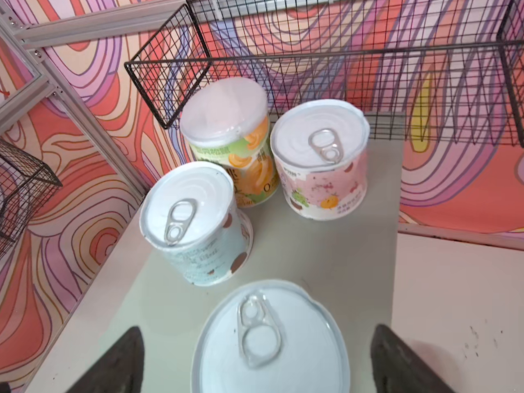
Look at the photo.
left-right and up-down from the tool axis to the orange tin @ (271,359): Right 1 centimeter / down 4 centimeters.
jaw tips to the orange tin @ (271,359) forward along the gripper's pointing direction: 2 centimeters.
